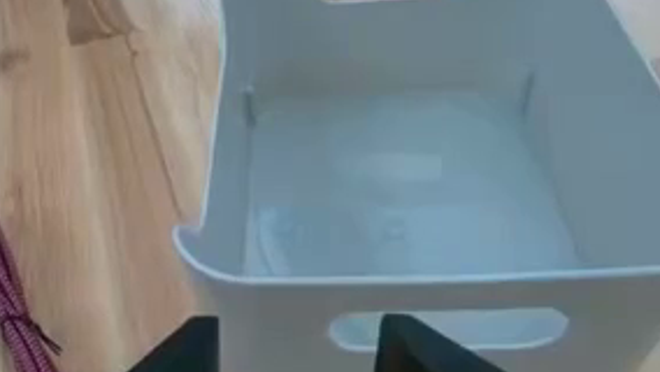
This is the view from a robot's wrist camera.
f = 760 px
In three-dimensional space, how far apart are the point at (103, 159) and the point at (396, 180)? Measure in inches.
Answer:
5.4 in
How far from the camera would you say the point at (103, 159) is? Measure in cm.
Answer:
34.7 cm
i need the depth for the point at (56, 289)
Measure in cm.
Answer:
28.6 cm
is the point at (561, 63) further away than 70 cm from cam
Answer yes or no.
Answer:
no
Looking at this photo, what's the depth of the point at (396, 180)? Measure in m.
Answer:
0.326 m
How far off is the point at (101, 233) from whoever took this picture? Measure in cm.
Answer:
30.9 cm
